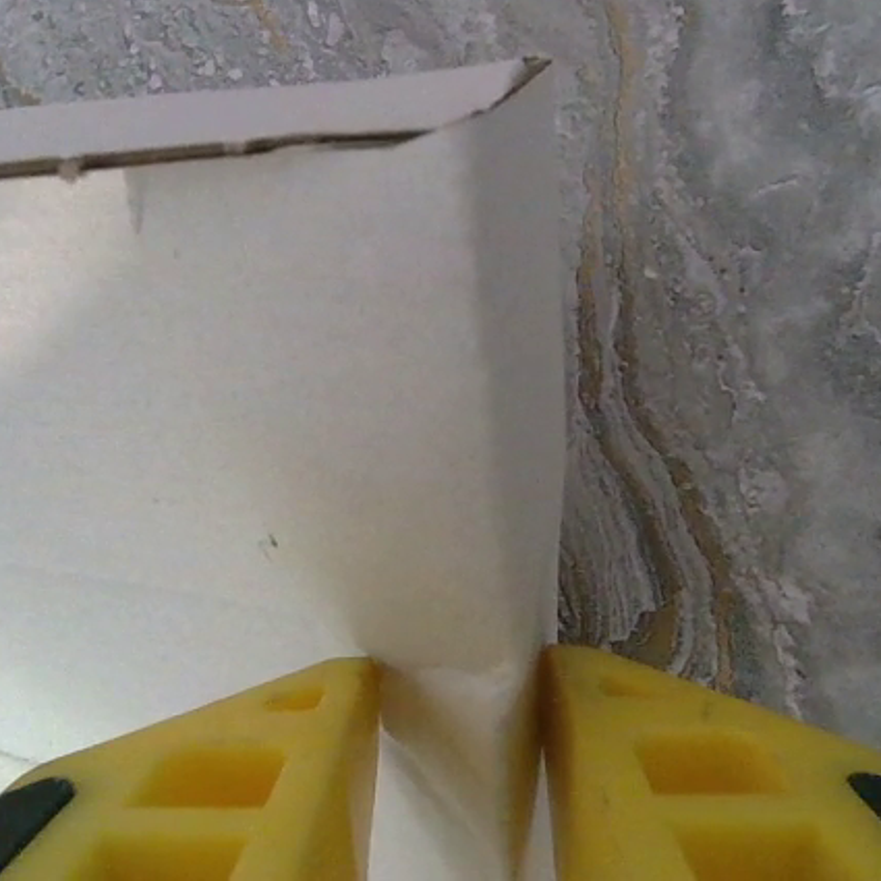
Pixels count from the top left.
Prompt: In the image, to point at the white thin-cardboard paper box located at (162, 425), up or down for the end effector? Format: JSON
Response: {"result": "up"}

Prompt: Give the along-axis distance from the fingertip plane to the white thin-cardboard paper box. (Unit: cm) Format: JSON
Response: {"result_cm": 2.4}

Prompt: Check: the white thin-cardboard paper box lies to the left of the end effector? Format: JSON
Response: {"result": true}

